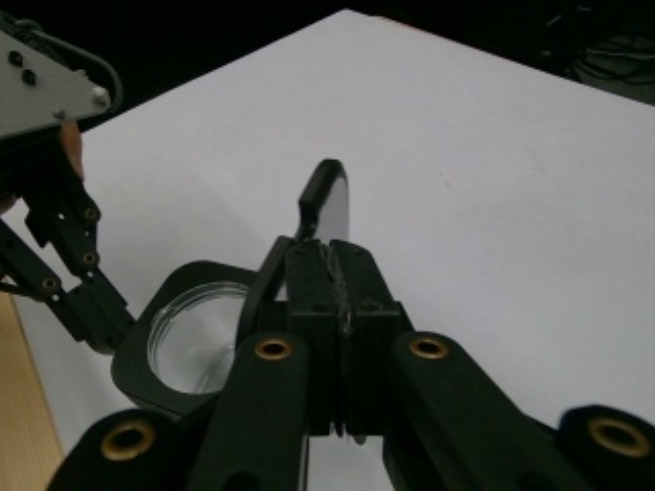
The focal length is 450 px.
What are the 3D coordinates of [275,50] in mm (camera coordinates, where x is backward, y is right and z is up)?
(-542, -65, 240)

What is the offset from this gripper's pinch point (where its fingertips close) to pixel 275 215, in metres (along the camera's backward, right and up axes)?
(-0.239, -0.041, 0.030)

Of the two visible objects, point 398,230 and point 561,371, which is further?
point 398,230

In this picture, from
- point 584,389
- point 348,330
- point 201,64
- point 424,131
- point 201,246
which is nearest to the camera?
point 348,330

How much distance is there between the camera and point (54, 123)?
0.150 m

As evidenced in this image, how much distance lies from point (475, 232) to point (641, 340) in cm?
11.2

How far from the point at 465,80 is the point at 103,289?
1.297 ft

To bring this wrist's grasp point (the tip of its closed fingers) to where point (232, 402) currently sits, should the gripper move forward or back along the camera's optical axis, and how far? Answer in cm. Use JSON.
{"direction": "back", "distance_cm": 5.5}

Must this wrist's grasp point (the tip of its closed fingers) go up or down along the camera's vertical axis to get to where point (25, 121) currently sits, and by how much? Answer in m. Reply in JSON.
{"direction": "up", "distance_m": 0.049}

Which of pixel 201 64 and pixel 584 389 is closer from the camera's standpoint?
pixel 584 389

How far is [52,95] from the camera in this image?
149mm

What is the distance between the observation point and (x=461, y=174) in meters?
0.364

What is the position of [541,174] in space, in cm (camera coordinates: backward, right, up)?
(-35.6, 16.3, 5.4)

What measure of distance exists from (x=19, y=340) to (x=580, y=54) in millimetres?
1787

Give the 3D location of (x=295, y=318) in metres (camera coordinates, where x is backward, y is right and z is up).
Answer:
(-0.078, -0.006, -0.013)

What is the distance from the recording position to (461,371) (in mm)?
66

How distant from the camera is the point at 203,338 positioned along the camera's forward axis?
21.0 centimetres

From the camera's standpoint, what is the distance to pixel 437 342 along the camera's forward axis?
73 mm

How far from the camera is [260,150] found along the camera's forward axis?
1.344 ft

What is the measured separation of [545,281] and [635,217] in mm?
87

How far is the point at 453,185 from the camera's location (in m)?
0.357

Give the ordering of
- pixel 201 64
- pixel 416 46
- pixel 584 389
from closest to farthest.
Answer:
1. pixel 584 389
2. pixel 416 46
3. pixel 201 64

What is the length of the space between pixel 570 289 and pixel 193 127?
0.359 m

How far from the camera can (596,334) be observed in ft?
0.872

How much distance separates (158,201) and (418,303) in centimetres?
23.4

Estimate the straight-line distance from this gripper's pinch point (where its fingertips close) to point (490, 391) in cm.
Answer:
5.7

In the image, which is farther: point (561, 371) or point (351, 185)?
point (351, 185)
